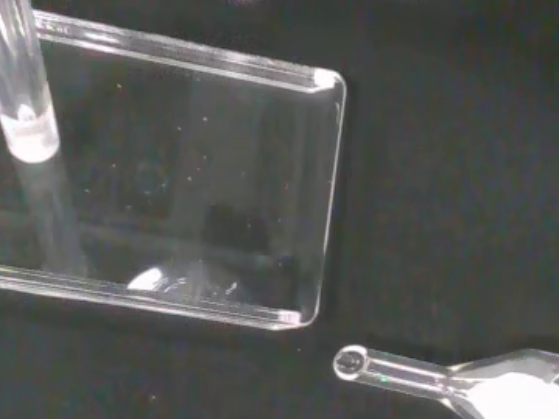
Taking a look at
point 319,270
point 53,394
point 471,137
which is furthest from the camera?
point 471,137

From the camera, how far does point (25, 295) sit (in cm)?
30.3

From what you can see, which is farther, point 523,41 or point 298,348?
point 523,41

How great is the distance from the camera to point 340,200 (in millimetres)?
329

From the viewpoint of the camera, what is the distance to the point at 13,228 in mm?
310

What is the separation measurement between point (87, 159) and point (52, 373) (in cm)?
7.2

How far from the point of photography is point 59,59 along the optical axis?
334mm

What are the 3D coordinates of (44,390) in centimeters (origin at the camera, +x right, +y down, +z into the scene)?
(-7.1, 5.5, 29.3)

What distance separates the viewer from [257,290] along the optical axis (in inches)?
12.33

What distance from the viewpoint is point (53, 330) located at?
0.300 metres

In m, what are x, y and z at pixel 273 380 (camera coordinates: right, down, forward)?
(-0.002, 0.055, 0.303)

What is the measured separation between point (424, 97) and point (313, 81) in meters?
0.041

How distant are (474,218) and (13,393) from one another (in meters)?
0.163

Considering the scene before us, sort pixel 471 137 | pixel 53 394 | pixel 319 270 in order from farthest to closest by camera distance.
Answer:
pixel 471 137
pixel 319 270
pixel 53 394

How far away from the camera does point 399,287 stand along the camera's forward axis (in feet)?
1.050

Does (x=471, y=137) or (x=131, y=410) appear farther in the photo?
(x=471, y=137)

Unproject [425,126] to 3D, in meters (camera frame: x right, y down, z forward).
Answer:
(0.053, -0.030, 0.345)

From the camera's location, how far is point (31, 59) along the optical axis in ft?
0.863

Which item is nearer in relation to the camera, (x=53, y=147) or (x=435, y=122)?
(x=53, y=147)

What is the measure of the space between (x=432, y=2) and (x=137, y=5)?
0.110 meters

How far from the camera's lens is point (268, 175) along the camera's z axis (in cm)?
32.9

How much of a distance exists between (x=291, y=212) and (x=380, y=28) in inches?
3.28

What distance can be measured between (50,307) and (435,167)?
0.140 meters
